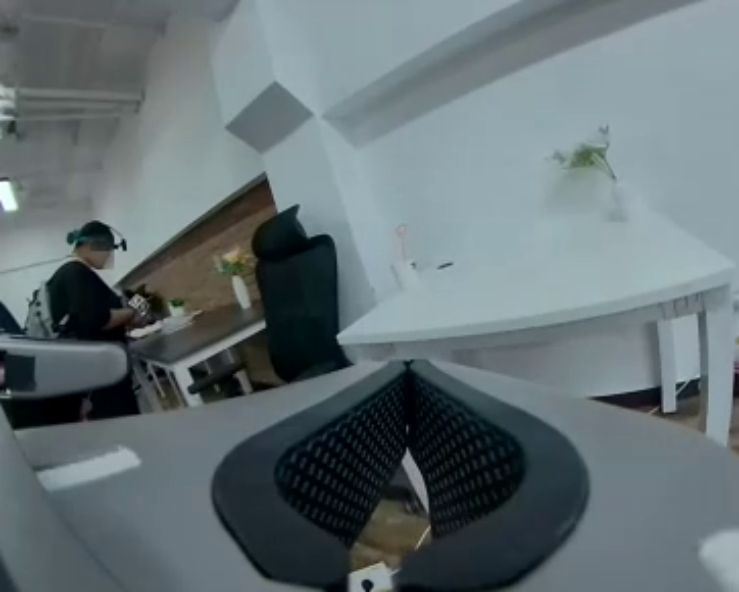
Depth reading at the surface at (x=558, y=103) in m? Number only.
0.729
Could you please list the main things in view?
Person, backpack, black chair, tables, vases with flowers, gripper
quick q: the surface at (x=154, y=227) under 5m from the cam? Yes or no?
yes
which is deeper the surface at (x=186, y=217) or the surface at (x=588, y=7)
surface at (x=186, y=217)
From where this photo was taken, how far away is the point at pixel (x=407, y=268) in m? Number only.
0.915
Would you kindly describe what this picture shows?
A wide-angle view of a bright room with white walls, where a person in dark clothing stands at a table on the left and a white table with a vase stands on the right.
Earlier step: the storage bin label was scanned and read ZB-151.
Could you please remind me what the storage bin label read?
The storage bin label read ZB-151.
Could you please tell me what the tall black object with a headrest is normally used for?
Sitting on
